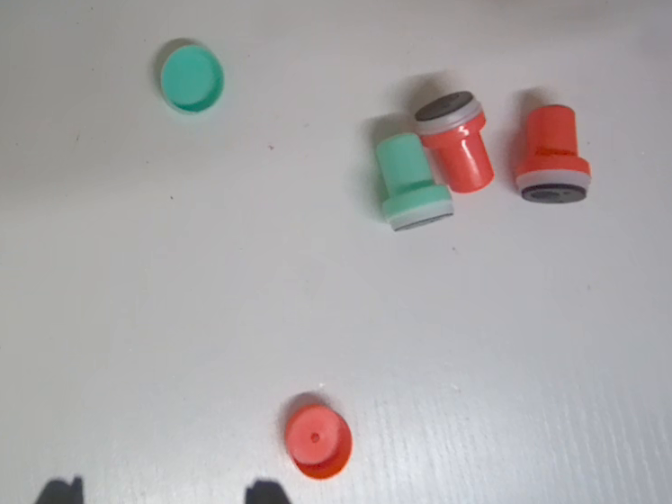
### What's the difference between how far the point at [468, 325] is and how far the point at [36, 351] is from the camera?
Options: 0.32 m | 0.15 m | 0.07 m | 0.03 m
0.07 m

